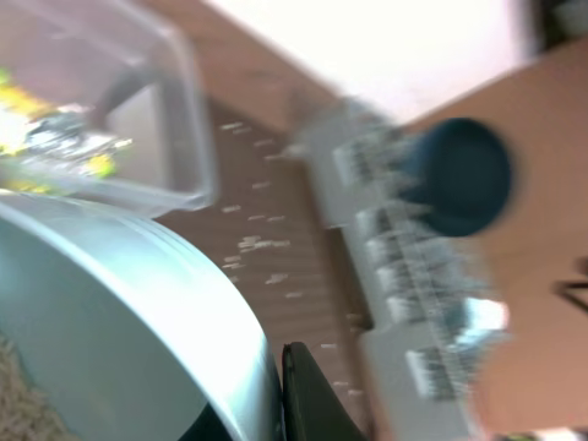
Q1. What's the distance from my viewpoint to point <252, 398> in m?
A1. Approx. 0.068m.

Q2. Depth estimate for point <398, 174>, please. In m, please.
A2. Approx. 0.742m.

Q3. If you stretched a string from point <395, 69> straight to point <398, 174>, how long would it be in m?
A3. Approx. 0.259m.

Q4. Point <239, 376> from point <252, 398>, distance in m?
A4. Approx. 0.004m.

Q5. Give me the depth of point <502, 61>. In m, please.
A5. Approx. 0.967m.

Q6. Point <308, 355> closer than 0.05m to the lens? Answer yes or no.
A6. No.

